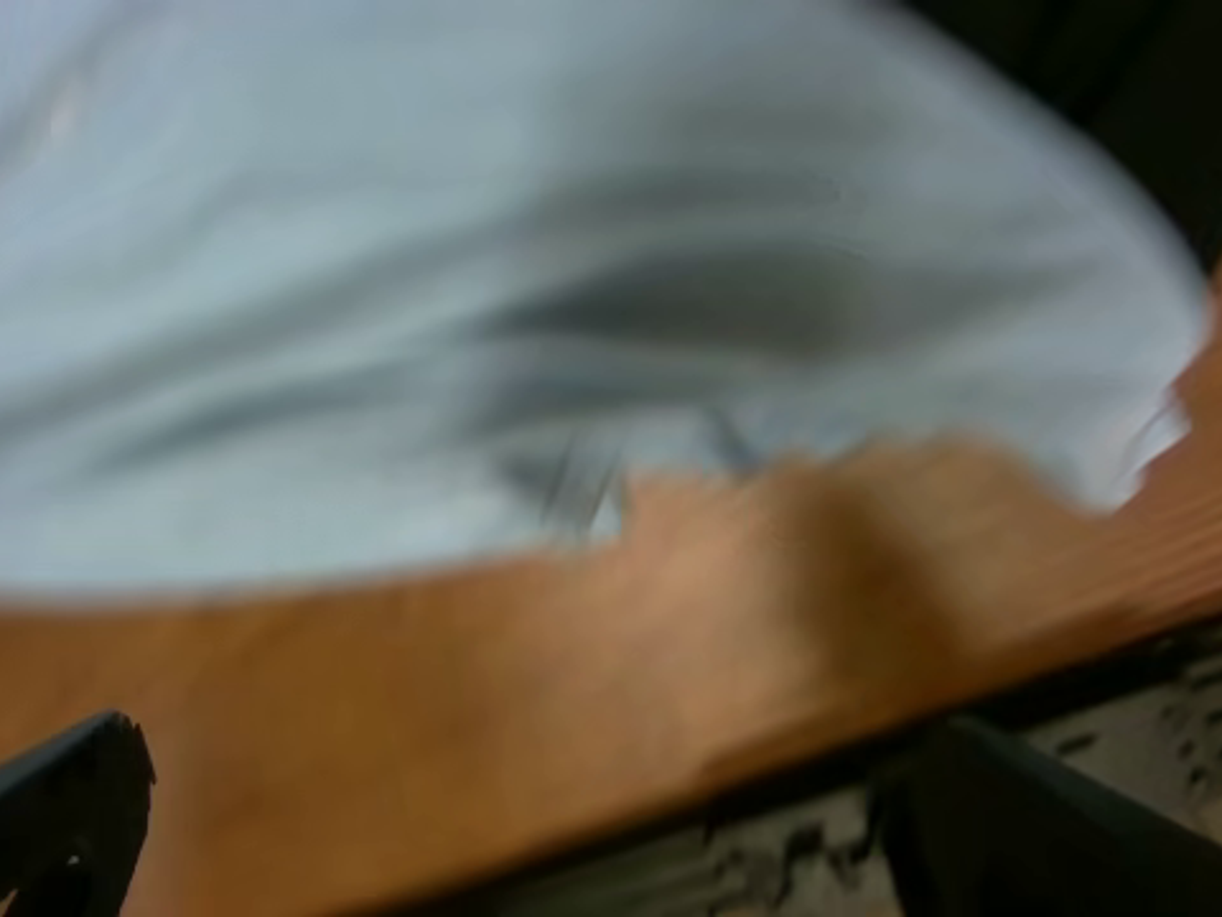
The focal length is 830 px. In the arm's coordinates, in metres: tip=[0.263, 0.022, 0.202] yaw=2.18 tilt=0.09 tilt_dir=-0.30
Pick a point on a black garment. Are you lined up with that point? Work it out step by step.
Black garment: pixel (1182, 77)
Spot straight below the gripper: (583, 269)
Error right in the picture ≈ 0.169 m
Error up in the picture ≈ 0.062 m
Picture right, in the arm's axes = (cos(yaw), sin(yaw)) = (cos(2.18), sin(2.18)) = (-0.572, 0.820)
Picture up, in the arm's axes = (-sin(yaw), cos(yaw)) = (-0.820, -0.572)
Move = error right × picture right + error up × picture up = 0.169 × (-0.572, 0.820) + 0.062 × (-0.820, -0.572) = (-0.148, 0.103) m
Target = tip + move = (0.263, 0.022) + (-0.148, 0.103) = (0.115, 0.125) m
Length of the move = √((-0.148)² + 0.103²) = 0.180 m
Lined up (within 0.02 m)? 0.180 ≥ 0.02, so no
